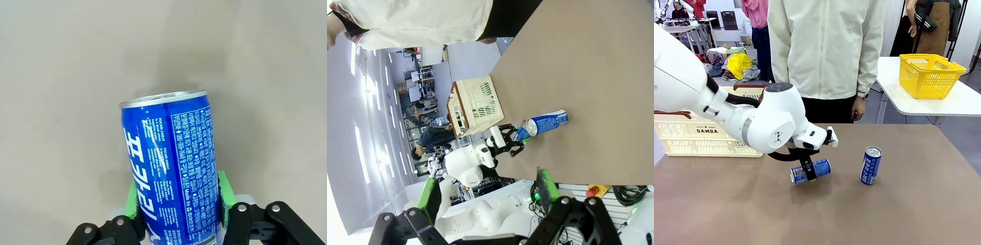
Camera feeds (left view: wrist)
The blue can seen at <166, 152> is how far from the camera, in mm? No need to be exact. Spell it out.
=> Ninety-nine millimetres.
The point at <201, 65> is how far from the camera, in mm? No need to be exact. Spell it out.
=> One hundred sixty-seven millimetres.
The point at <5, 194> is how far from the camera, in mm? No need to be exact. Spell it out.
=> One hundred ninety-six millimetres.
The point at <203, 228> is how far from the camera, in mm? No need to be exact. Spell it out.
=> One hundred seven millimetres.
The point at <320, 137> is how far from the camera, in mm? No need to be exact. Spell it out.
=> One hundred seventy millimetres.
